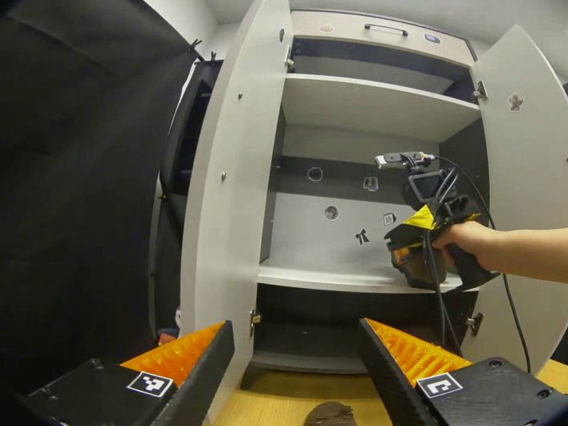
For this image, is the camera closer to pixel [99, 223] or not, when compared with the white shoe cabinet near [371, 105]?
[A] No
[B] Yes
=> [A] No
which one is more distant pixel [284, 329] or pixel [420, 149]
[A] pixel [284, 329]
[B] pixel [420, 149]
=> [B] pixel [420, 149]
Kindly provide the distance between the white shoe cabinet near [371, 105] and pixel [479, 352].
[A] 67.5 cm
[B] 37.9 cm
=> [A] 67.5 cm
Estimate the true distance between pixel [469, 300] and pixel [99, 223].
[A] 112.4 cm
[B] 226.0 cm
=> [A] 112.4 cm
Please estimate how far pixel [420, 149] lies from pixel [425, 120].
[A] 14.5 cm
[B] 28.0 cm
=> [A] 14.5 cm
